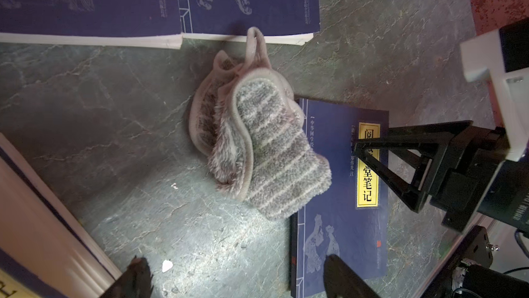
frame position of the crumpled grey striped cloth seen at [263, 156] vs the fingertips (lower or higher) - higher
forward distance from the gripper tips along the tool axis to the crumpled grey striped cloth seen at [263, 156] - 2.6 inches
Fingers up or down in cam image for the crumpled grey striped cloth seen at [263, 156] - up
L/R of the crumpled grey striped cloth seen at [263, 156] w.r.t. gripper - right
